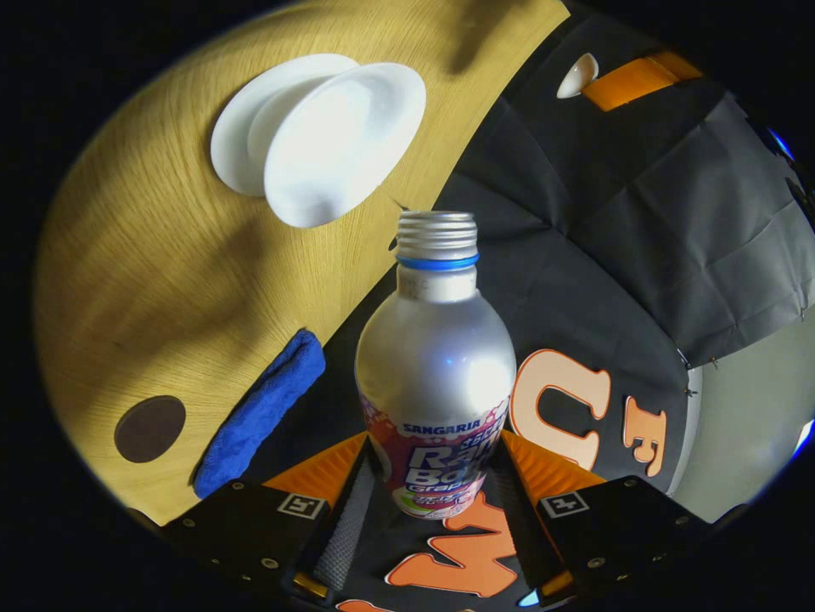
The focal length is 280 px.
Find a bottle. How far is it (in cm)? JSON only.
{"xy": [434, 366], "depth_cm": 8.4}
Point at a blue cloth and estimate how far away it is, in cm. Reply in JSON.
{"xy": [295, 371], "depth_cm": 36.1}
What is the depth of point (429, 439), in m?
0.093
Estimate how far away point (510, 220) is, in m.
0.722
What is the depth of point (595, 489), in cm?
6.8
